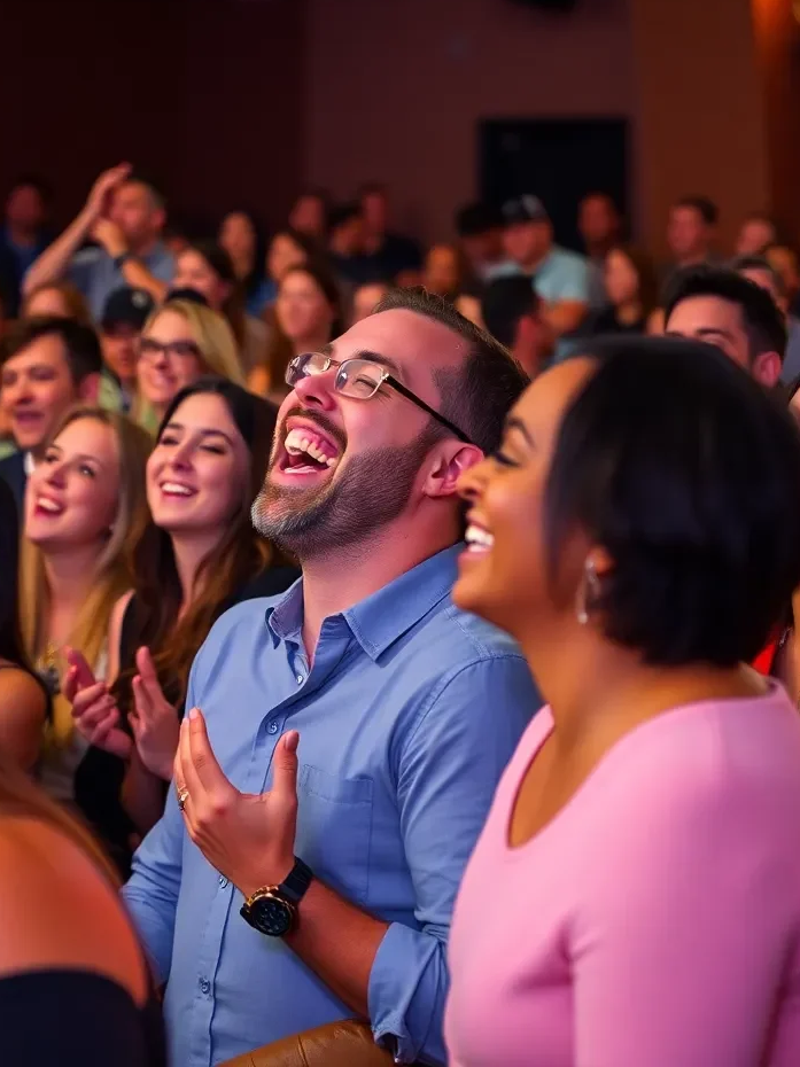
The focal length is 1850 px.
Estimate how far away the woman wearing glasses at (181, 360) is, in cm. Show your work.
Opposite edges: (156, 307), (156, 431)
Actual span ≈ 33.4 cm
Apparent span = 431 − 307 = 124 px
Distance = focal length × actual span ÷ apparent span = 1850 × 33.4 ÷ 124 = 498.3 cm
